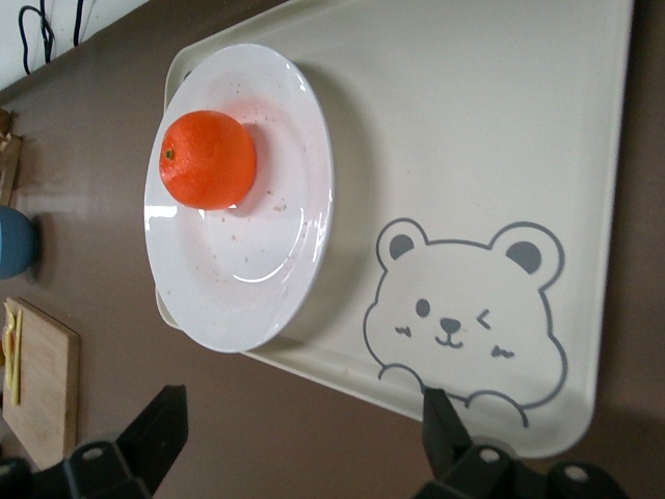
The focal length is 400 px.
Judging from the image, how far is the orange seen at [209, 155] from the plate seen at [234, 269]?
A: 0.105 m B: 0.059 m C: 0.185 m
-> A
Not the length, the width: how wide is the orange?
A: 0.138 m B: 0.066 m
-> B
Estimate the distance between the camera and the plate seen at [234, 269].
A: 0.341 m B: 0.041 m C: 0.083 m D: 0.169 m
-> A
